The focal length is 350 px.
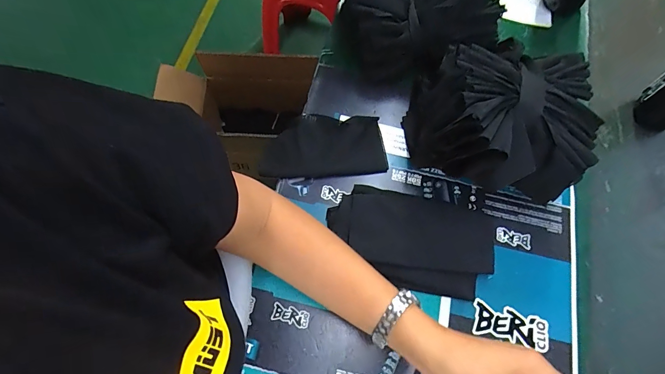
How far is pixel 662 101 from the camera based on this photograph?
46.0 cm

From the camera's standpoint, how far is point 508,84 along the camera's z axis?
36.5 centimetres

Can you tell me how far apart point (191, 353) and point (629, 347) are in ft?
1.565

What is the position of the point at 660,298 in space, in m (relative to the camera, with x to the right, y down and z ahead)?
(0.399, 0.136, 0.429)

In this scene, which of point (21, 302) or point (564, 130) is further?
point (564, 130)

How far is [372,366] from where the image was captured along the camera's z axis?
15.08 inches

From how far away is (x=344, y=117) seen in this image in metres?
0.479

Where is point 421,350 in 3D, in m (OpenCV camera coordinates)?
(0.075, 0.138, 0.298)

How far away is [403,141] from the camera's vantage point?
1.570 feet

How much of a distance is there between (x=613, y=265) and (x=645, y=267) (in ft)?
0.139

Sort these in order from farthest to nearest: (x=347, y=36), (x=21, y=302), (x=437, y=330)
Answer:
1. (x=347, y=36)
2. (x=437, y=330)
3. (x=21, y=302)

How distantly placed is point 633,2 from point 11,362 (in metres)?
0.828

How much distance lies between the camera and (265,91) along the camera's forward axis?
110.4 centimetres

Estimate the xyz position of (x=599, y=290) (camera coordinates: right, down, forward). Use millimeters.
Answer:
(323, 125, 426)

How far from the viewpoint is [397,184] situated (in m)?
0.458

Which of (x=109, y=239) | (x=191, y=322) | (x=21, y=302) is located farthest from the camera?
(x=191, y=322)

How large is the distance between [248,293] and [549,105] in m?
0.384

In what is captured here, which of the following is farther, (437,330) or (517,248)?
(517,248)

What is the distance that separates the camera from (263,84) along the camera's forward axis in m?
1.078

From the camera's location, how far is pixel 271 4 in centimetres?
101.4

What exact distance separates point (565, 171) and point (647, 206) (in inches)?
7.56

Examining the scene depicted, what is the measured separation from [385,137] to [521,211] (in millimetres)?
199

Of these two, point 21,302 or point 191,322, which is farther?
point 191,322
